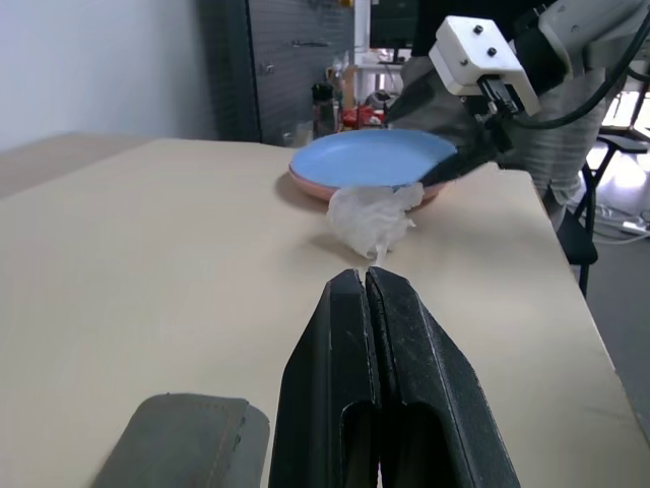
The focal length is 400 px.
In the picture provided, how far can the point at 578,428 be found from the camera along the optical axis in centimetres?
19.3

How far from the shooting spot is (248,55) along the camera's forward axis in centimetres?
95.8

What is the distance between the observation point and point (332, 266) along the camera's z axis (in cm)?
32.3

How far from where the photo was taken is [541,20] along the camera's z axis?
28.9 cm

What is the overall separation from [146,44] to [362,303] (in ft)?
3.344

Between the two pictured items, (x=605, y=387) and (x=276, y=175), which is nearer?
(x=605, y=387)

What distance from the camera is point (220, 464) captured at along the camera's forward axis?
14.9cm

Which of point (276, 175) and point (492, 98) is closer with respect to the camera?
point (492, 98)

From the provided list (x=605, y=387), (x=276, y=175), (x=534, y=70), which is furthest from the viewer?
(x=276, y=175)

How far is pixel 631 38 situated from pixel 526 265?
0.173 metres

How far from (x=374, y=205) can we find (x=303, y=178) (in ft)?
0.391

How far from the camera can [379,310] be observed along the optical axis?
7.4 cm

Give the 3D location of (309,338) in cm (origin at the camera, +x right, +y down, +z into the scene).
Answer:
(-0.3, 1.7, 7.3)

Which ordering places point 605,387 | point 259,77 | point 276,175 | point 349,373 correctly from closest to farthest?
point 349,373 < point 605,387 < point 276,175 < point 259,77

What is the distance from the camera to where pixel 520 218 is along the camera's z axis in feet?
1.302

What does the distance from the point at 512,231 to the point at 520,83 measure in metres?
0.143

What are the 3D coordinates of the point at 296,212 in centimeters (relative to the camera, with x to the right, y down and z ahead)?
(-3.0, -3.3, 40.9)

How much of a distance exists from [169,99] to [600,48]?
0.938 metres

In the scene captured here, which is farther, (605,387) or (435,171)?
(435,171)

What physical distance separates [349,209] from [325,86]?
884 millimetres

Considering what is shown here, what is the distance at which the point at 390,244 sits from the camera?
325 millimetres

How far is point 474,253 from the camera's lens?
33.8 cm

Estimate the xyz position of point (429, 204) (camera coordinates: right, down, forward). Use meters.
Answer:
(0.108, -0.043, 0.421)
